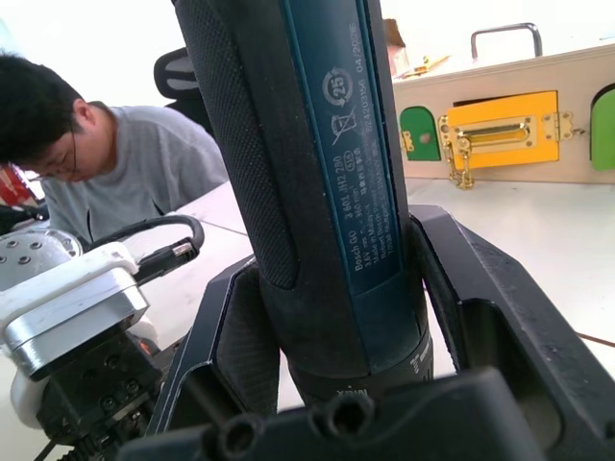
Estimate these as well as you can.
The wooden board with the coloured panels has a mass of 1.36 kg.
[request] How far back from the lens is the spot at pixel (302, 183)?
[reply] 2.4 in
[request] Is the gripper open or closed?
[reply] Closed around an object
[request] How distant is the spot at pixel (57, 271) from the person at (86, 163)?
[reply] 31.9 in
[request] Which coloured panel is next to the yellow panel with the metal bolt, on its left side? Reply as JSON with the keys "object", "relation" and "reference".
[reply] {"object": "green panel", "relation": "next to, on the left of", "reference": "yellow panel with the metal bolt"}
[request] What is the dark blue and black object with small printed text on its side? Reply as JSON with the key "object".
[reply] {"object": "electric screwdriver"}
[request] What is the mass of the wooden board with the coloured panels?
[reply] The wooden board has a mass of 1.36 kg.
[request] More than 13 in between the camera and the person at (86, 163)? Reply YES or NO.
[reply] YES
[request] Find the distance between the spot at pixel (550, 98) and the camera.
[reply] 12.7 in
